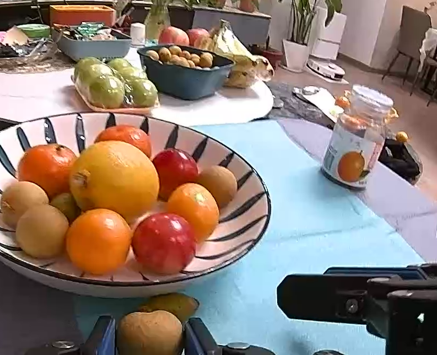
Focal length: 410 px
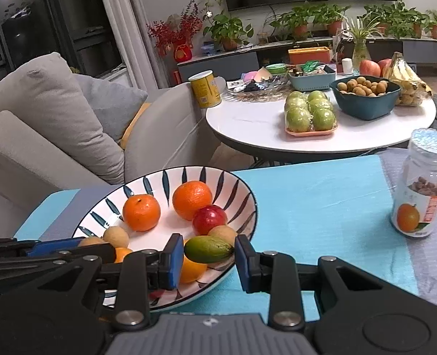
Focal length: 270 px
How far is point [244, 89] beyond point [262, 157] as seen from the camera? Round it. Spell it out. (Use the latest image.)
eleven inches
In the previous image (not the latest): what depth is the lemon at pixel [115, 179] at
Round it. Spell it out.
eight inches
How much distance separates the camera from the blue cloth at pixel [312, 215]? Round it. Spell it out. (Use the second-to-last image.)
twelve inches
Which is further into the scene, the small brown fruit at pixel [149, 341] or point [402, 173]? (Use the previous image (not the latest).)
point [402, 173]
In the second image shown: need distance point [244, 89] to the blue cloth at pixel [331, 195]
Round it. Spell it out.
twenty-nine inches
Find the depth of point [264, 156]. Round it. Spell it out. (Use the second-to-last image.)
fifteen inches
